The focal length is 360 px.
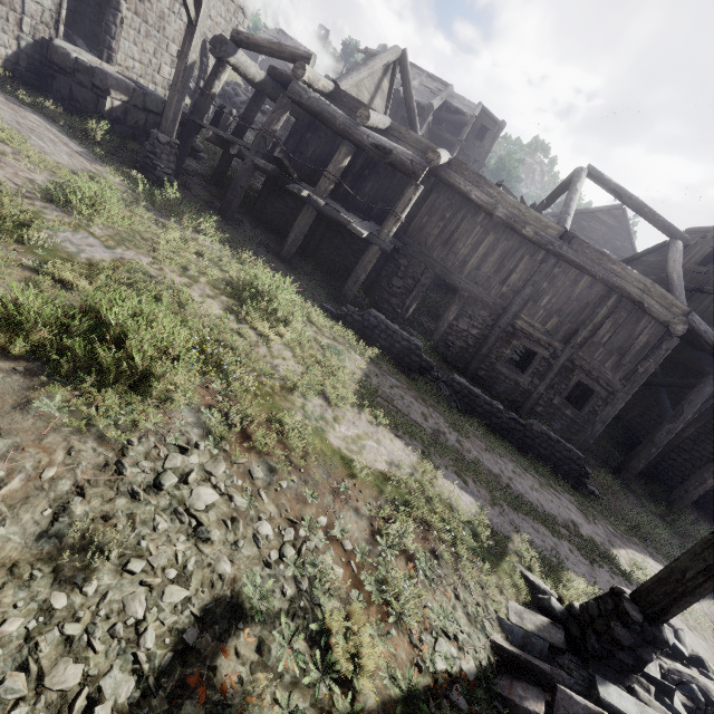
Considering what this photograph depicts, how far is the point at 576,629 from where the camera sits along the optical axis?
484 cm

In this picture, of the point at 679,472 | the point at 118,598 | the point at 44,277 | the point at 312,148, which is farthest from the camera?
the point at 679,472

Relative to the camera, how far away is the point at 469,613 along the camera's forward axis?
14.8 feet

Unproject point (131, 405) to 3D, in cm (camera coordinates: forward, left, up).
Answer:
(402, 254, -55)

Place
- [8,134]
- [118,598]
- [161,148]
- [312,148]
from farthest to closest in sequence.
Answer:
[312,148] > [161,148] > [8,134] > [118,598]

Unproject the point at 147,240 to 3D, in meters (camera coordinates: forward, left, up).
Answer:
(7.14, 4.18, 2.33)

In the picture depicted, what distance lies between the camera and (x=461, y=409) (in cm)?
1016

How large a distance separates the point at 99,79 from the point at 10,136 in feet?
16.3

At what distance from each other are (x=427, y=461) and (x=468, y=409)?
14.2 ft

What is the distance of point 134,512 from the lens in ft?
10.6

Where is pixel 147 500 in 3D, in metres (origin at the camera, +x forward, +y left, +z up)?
(3.39, 1.99, -1.36)

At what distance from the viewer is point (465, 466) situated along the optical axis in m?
7.27

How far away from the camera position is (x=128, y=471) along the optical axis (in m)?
3.46

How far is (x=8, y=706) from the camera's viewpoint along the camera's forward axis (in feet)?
6.78

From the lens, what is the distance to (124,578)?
2830mm

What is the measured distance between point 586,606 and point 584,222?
2976 centimetres

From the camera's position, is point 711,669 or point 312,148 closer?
point 711,669

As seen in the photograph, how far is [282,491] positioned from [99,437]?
6.66 feet

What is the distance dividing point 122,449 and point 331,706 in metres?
3.01

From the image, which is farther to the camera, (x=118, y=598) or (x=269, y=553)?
(x=269, y=553)

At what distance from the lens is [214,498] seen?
3.77m

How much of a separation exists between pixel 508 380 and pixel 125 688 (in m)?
13.0

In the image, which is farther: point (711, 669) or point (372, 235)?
point (372, 235)
